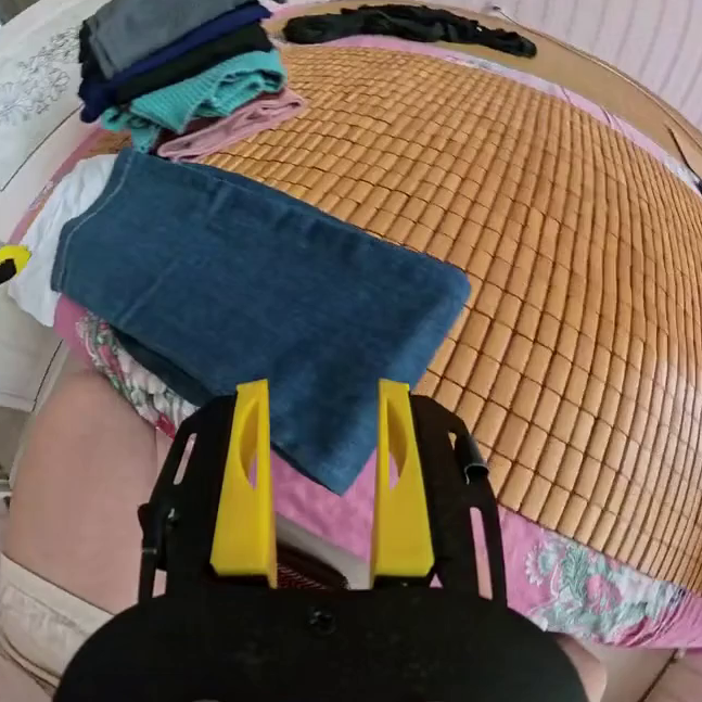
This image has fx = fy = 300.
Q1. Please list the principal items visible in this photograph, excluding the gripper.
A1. Folded blue denim, stacked clothes, black garment, tiled mat, pink floral fabric

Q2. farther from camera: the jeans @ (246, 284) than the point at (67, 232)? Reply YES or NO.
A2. NO

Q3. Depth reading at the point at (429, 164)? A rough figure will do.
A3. 38 centimeters

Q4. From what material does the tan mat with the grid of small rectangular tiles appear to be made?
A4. Bamboo or wood

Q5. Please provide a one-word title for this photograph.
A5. Laundry

